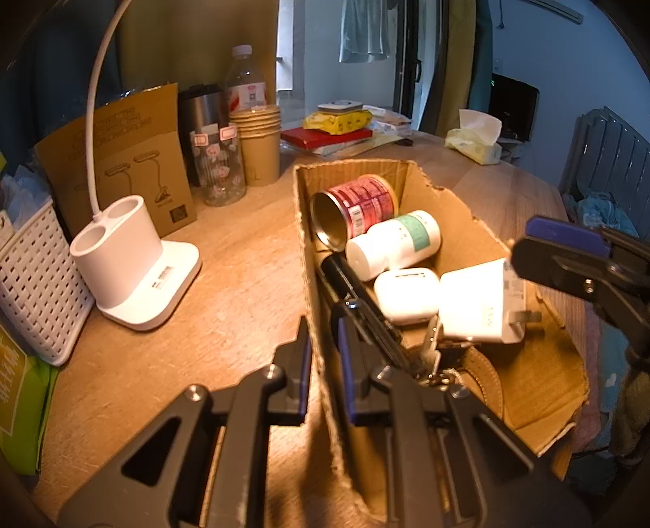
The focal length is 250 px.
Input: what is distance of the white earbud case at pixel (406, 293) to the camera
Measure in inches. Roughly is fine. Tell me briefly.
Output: 6 inches from the camera.
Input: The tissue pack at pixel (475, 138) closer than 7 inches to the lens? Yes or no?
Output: no
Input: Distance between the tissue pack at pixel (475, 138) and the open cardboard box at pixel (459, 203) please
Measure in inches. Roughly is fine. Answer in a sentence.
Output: I'd say 17 inches.
